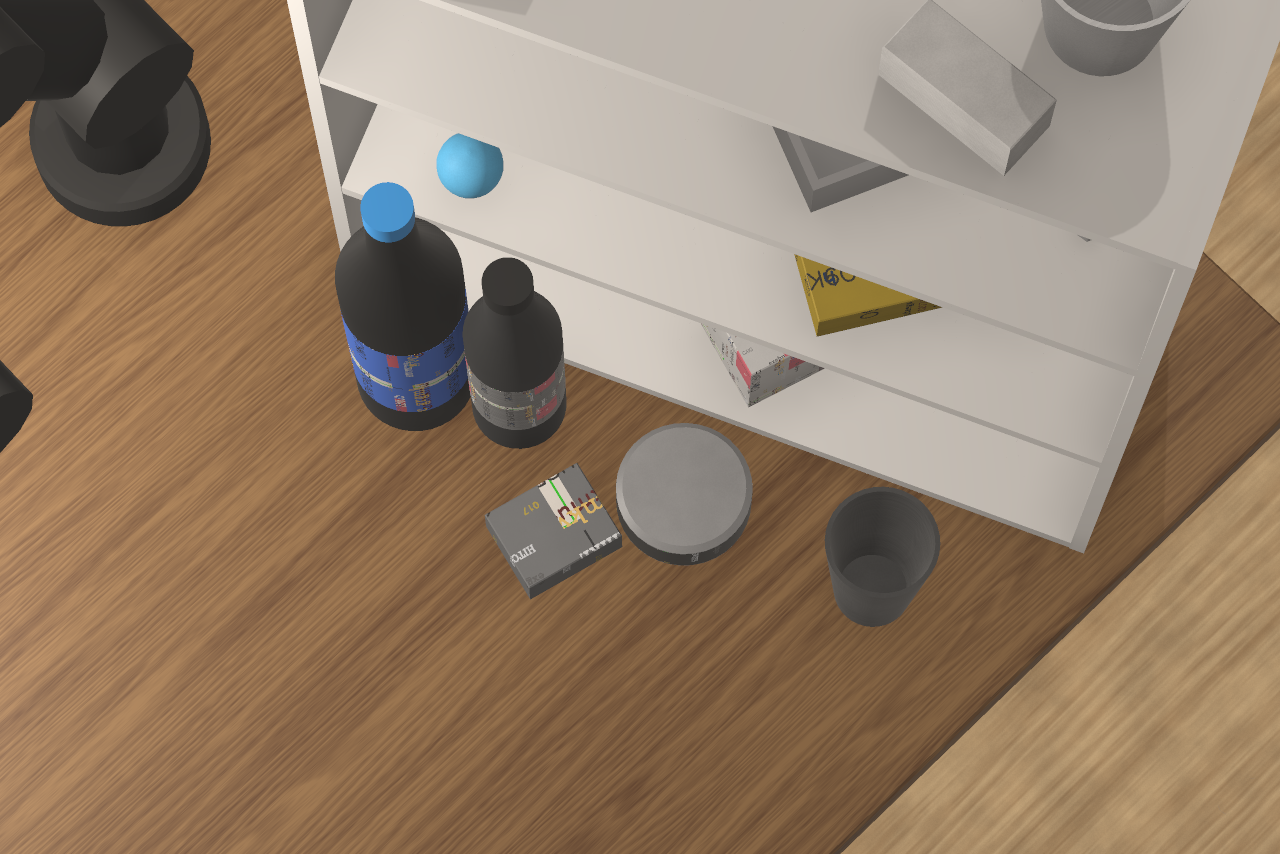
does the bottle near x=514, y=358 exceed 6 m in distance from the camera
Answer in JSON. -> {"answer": false}
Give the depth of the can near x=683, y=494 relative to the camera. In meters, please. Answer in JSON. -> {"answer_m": 2.45}
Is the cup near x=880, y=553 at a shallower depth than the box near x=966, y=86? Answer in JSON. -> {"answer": false}
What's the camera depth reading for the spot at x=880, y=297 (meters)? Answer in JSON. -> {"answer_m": 2.30}
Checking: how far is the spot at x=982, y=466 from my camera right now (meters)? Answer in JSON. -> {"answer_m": 2.48}
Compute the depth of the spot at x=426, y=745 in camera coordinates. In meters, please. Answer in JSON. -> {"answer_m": 2.43}
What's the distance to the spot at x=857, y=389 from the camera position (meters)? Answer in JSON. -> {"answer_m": 2.49}
